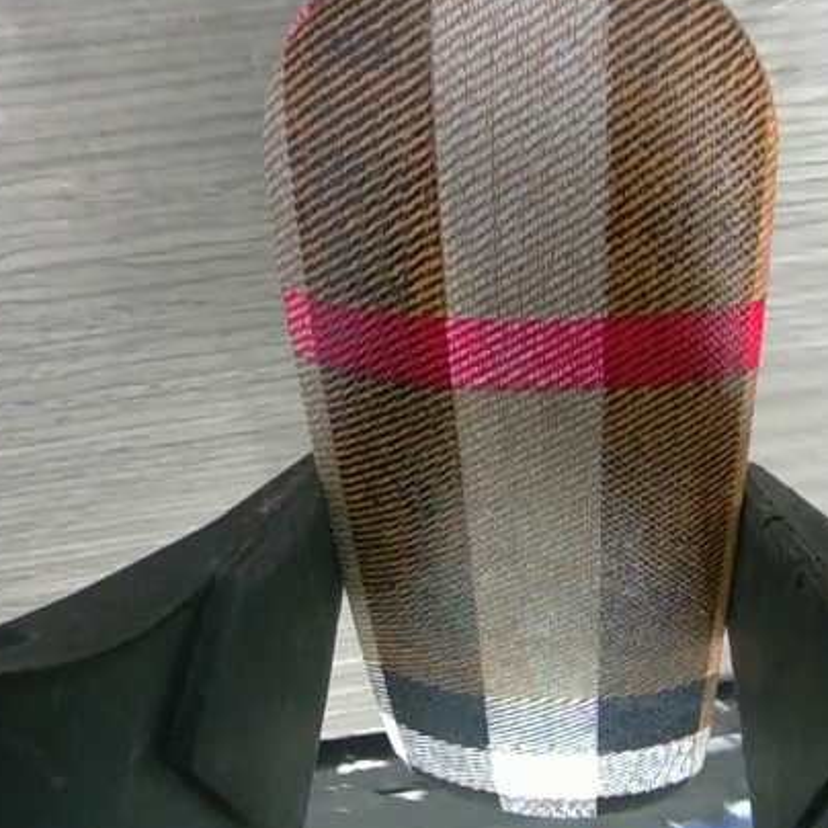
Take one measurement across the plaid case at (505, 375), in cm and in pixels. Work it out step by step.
True span ≈ 5.9 cm
Edge pixels: (300, 375), (753, 375)
Span in the image = 753 - 300 = 453 px
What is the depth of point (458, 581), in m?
0.125
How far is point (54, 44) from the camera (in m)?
0.142
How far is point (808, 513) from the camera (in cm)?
11.5
